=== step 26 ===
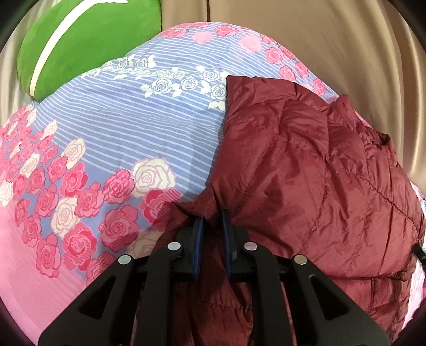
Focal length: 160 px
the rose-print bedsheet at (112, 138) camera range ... 0.134 metres.
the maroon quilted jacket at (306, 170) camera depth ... 0.137 metres.
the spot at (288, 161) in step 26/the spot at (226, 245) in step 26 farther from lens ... The spot at (288, 161) in step 26.
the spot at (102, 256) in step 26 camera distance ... 0.078 metres.
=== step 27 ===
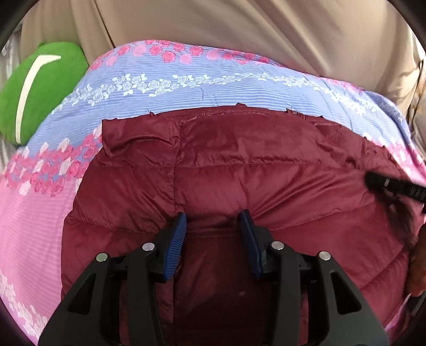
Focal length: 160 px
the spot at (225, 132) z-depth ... 0.146 metres.
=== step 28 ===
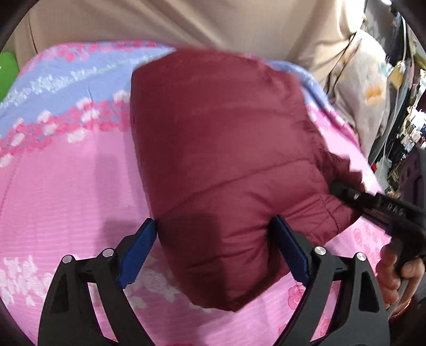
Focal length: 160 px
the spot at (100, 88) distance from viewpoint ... 0.245 metres.
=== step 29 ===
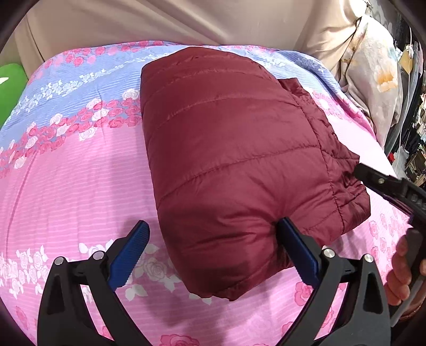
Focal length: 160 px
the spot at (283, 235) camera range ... 0.097 metres.
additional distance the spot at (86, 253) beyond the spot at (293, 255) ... 0.033 metres.
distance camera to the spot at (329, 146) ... 0.142 metres.
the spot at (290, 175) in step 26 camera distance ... 0.132 metres.
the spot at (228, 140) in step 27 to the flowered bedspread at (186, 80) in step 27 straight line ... 0.254 metres.
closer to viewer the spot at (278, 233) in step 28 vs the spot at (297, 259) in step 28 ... The spot at (297, 259) in step 28.
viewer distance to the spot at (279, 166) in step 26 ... 0.135 metres.
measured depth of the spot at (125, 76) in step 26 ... 0.168 metres.
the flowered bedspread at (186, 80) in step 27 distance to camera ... 0.310 metres.
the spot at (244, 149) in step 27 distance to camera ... 0.134 metres.
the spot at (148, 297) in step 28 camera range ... 0.104 metres.
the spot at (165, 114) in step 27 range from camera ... 0.178 metres.
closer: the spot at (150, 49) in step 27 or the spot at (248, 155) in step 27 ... The spot at (248, 155) in step 27.
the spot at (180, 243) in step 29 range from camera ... 0.097 metres.
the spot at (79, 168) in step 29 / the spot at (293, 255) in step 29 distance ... 0.248 metres.
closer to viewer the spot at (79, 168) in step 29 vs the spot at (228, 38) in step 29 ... The spot at (79, 168) in step 29.
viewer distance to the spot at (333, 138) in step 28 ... 0.399 metres.
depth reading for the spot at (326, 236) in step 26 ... 0.118 metres.
